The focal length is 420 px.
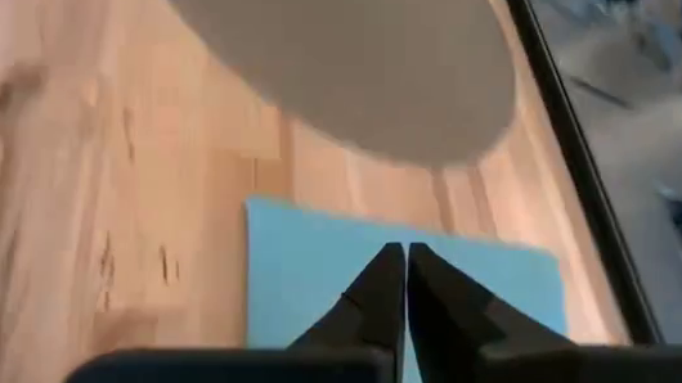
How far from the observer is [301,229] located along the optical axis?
231mm

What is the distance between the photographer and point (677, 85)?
3.52m

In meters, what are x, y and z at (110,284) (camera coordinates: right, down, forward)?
(-0.095, 0.039, 0.175)

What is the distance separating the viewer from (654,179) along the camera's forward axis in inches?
99.09

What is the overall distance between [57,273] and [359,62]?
0.23 m

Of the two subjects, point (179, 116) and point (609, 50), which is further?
point (609, 50)

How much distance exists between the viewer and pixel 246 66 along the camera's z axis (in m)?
0.26

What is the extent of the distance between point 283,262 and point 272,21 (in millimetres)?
170

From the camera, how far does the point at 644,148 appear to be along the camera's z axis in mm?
2640

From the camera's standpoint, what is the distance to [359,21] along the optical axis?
0.34 meters

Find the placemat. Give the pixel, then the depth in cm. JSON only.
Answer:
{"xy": [340, 53], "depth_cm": 31.1}

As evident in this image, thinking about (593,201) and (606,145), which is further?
(606,145)

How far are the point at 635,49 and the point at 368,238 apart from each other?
4.20 metres

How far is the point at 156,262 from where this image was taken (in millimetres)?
188

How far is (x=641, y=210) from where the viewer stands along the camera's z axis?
2.25m

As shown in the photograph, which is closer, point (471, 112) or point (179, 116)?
point (179, 116)

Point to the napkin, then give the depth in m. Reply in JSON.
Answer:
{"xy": [340, 265], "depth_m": 0.233}

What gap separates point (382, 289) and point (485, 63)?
1.316ft

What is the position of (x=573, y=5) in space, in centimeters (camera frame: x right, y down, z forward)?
(172.7, -138.2, 299.8)
